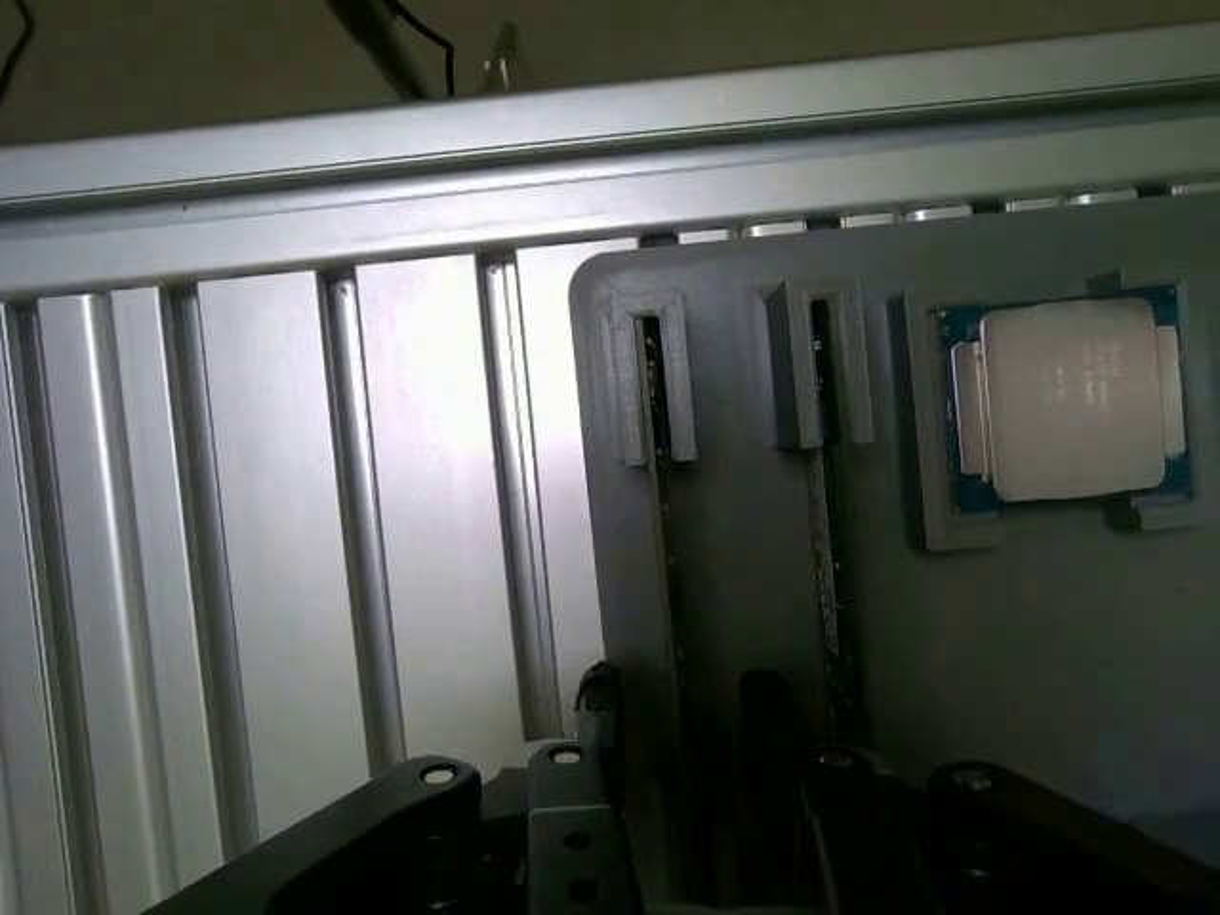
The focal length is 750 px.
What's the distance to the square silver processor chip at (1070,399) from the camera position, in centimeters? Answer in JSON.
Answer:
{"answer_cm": 15.9}
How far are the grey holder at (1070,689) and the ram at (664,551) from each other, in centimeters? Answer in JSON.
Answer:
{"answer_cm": 10.2}
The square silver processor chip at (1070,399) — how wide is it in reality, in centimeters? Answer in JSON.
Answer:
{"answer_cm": 4.9}
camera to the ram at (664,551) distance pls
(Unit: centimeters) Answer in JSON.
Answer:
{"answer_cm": 16.4}
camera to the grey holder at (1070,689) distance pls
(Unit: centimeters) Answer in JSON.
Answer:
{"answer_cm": 17.4}
